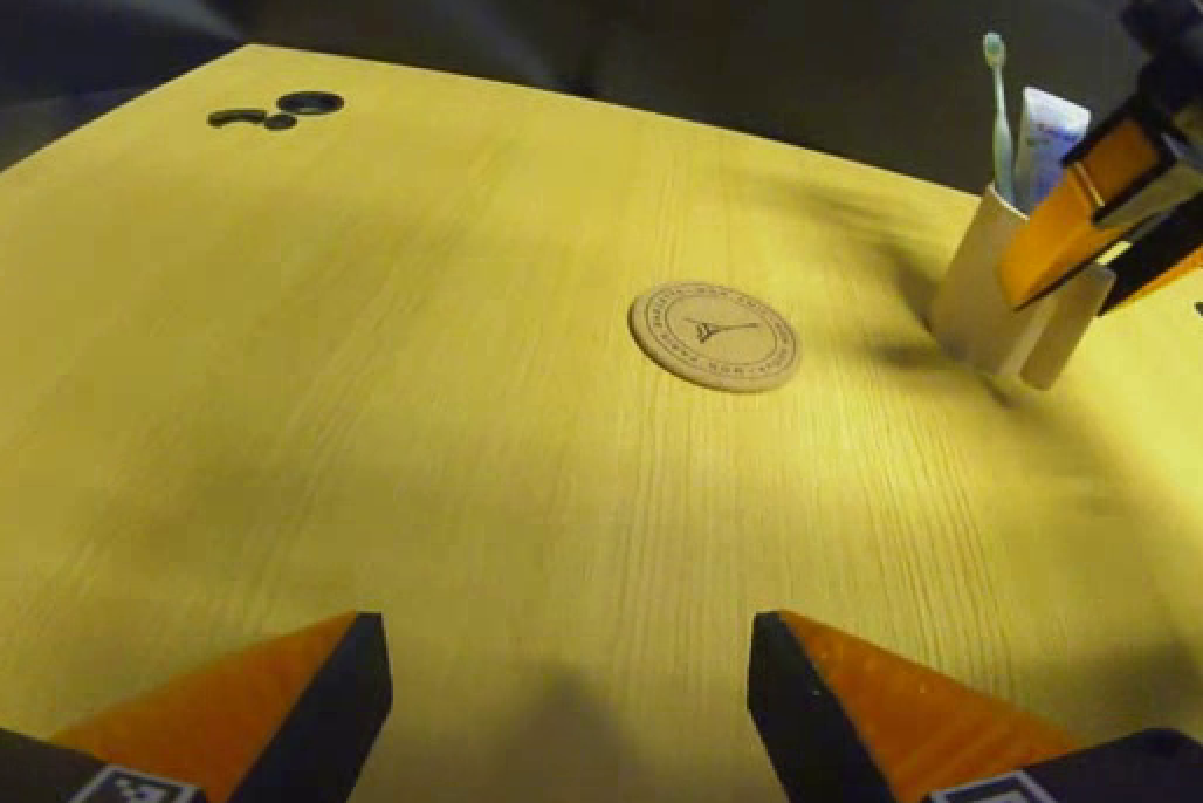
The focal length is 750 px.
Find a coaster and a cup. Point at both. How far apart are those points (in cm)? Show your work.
Coaster: at (712, 333), depth ≈ 36.3 cm
Cup: at (977, 286), depth ≈ 37.0 cm
Difference in the image plane ≈ 15.5 cm
Depth difference = 37.0 - 36.3 = 0.7 cm
Distance = √(difference in the image plane² + depth difference²) = √(15.5² + 0.7²) = 15.5 cm
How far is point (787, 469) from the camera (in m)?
0.291
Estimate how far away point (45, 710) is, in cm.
14.1
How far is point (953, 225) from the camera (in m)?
0.558
